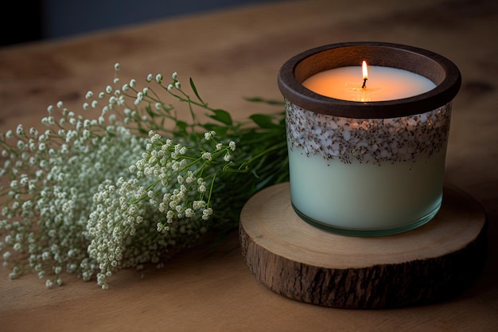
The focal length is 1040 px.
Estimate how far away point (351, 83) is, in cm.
58.7
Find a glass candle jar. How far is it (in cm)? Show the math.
Pixel: (367, 138)
Opposite edges: (356, 235), (379, 44)
Size in the image = √((379 − 356)² + (235 − 44)²) = 192 px
Real size ≈ 10.2 cm
Distance from the camera = focal length × real size ÷ size in the image = 1040 × 10.2 ÷ 192 = 55.2 cm
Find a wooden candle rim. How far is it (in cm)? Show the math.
Pixel: (373, 57)
Opposite edges: (278, 78), (461, 80)
Size in the image = √((461 − 278)² + (80 − 78)²) = 183 px
Real size ≈ 10.0 cm
Distance from the camera = focal length × real size ÷ size in the image = 1040 × 10.0 ÷ 183 = 56.8 cm
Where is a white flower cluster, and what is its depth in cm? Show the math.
Pixel: (151, 197)
Opposite edges: (91, 256), (216, 142)
Size in the image = √((216 − 91)² + (256 − 142)²) = 169 px
Real size ≈ 9.4 cm
Distance from the camera = focal length × real size ÷ size in the image = 1040 × 9.4 ÷ 169 = 57.8 cm
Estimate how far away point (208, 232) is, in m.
0.637
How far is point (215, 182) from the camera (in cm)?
62.9
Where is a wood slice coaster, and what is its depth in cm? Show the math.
Pixel: (363, 257)
Opposite edges: (242, 252), (483, 259)
Size in the image = √((483 − 242)² + (259 − 252)²) = 241 px
Real size ≈ 12.9 cm
Distance from the camera = focal length × real size ÷ size in the image = 1040 × 12.9 ÷ 241 = 55.7 cm
